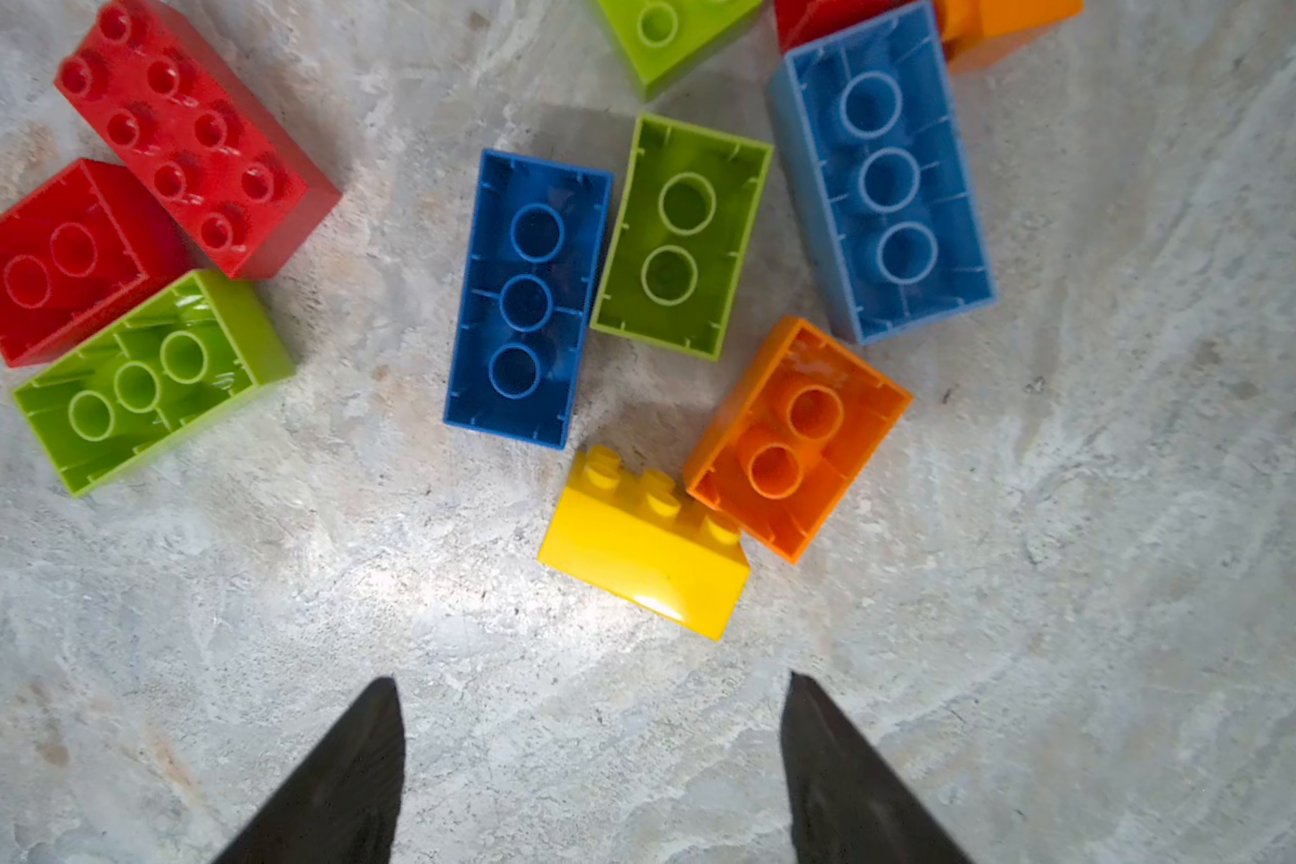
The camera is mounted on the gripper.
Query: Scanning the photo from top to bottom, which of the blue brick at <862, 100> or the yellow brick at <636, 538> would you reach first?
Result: The blue brick
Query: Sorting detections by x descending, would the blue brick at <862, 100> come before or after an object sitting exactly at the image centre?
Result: Before
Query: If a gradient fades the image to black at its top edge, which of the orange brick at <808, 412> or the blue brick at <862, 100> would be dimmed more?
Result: The blue brick
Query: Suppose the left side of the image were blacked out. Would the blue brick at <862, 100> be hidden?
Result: No
